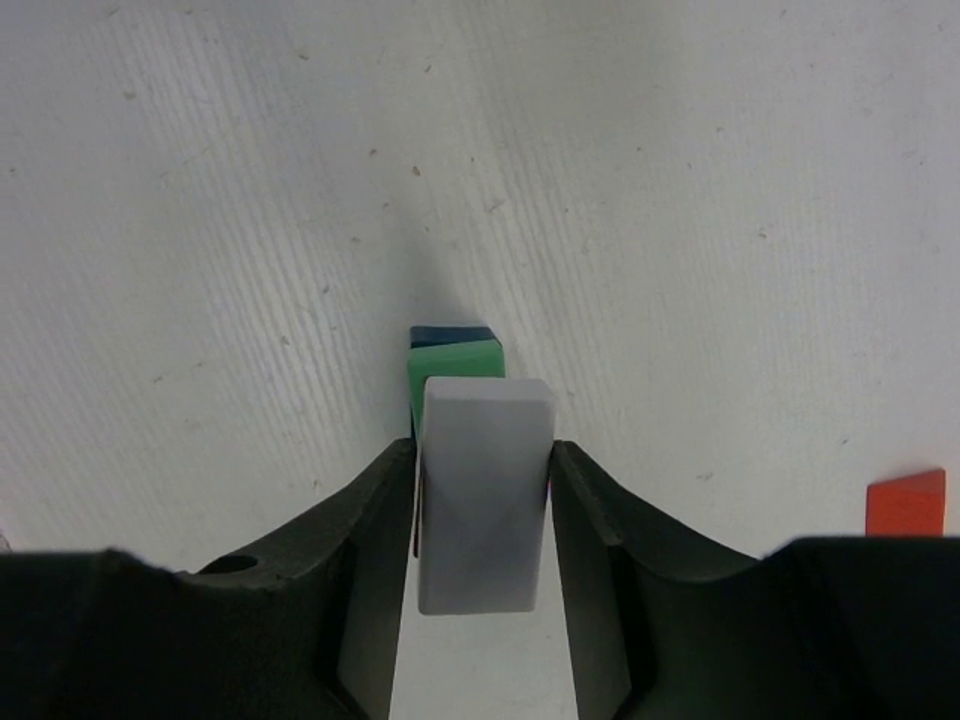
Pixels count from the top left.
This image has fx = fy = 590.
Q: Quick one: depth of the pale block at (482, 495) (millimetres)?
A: about 138mm
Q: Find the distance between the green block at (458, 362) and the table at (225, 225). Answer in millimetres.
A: about 96mm
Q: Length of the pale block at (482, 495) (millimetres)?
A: about 58mm
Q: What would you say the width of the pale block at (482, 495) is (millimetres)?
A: about 29mm
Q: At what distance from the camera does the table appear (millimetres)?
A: about 200mm
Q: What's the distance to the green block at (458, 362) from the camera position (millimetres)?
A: about 179mm
